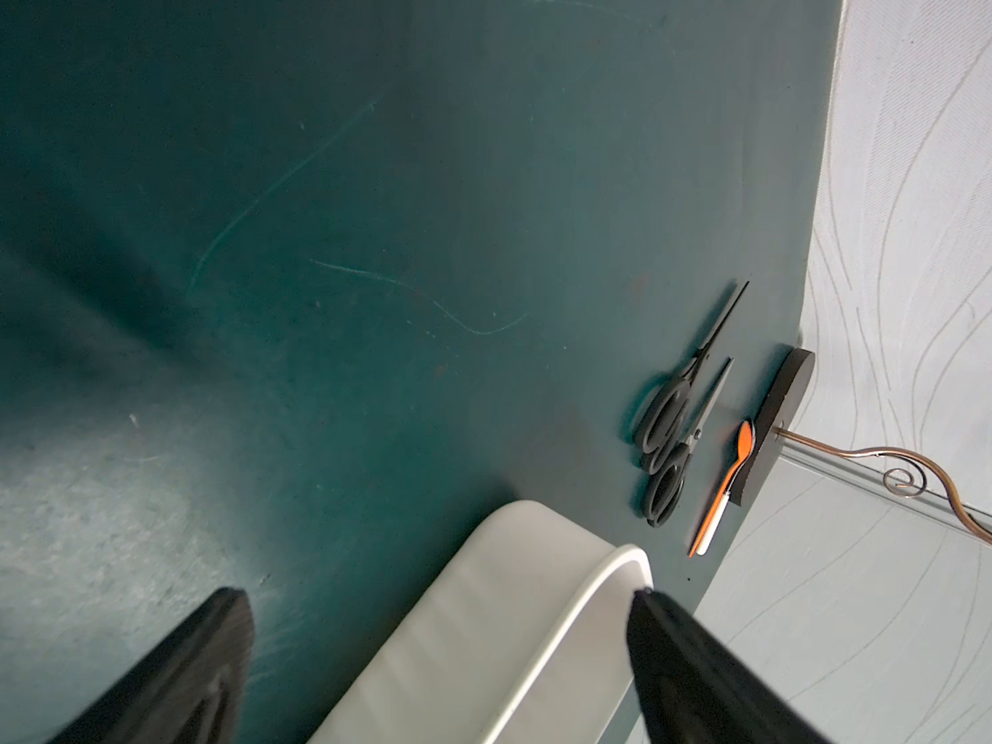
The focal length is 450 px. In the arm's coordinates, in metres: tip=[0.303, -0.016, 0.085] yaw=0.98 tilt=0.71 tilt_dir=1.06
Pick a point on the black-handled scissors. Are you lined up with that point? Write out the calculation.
Black-handled scissors: pixel (659, 424)
Going straight down, the gripper lands at: (293, 454)
Offset right in the image ≈ 0.274 m
Offset up in the image ≈ -0.092 m (as if seen from straight overhead; perspective puts the point's pixel above the landing spot)
Image right, in the arm's axes = (cos(yaw), sin(yaw)) = (cos(0.98), sin(0.98)) = (0.557, 0.830)
Image up, in the arm's axes = (-sin(yaw), cos(yaw)) = (-0.830, 0.557)
Move = offset right × image right + offset up × image up = 0.274 × (0.557, 0.830) + (-0.092) × (-0.830, 0.557) = (0.229, 0.176) m
New position = tip + move = (0.303, -0.016) + (0.229, 0.176) = (0.532, 0.160) m
Distance to move = √(0.229² + 0.176²) = 0.289 m
Lined up (within 0.02 m)? 0.289 ≥ 0.02, so no
